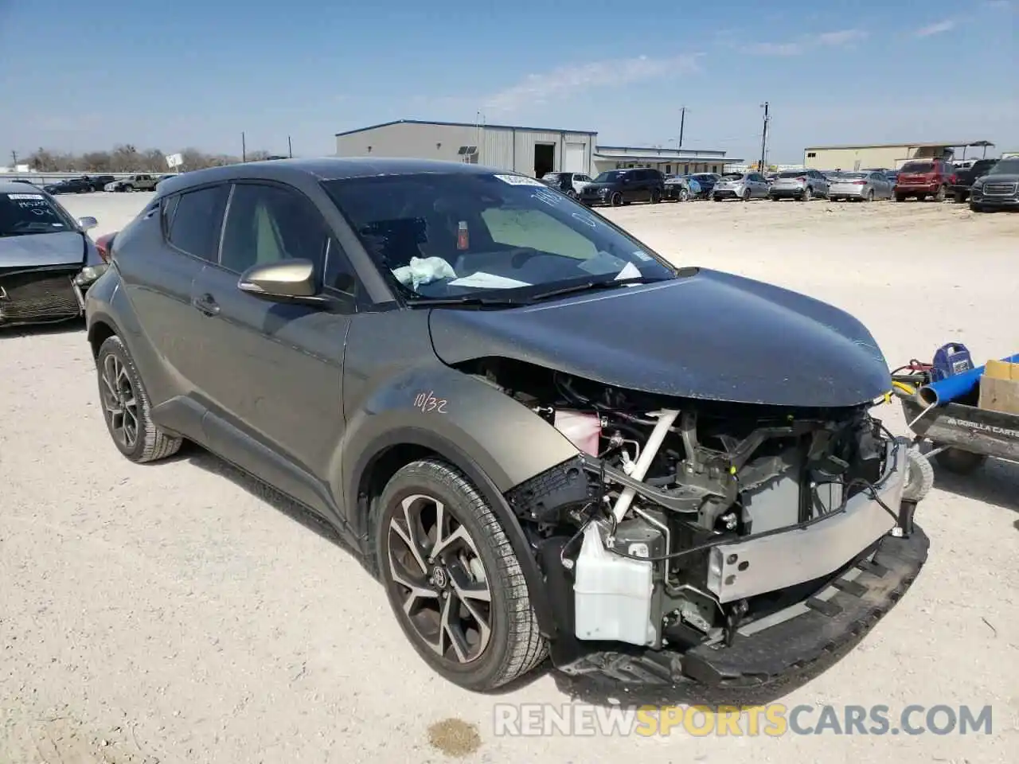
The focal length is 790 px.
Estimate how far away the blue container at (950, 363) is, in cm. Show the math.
Opposite edges: (931, 366), (970, 353)
Real size: about 22.5 cm
Size in the image = sqrt((970 - 931)^2 + (366 - 353)^2) = 41 px
Distance = focal length * real size / size in the image = 790 * 22.5 / 41 = 433.5 cm
